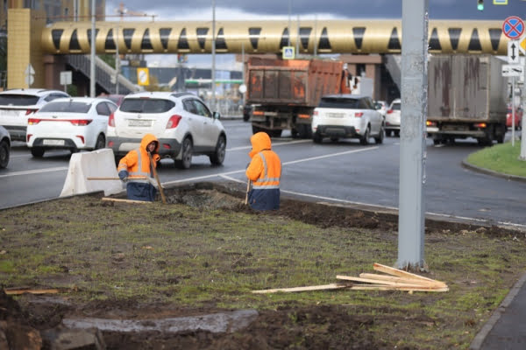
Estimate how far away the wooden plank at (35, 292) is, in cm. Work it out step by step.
Opposite edges: (5, 292), (59, 291)
Actual span ≈ 38.9 cm
Span in pixels = √((59 - 5)² + (292 - 291)²) = 54 px
Focal length ≈ 1000 px
Depth = focal length · actual span / span in pixels = 1000 · 38.9 / 54 = 720.4 cm
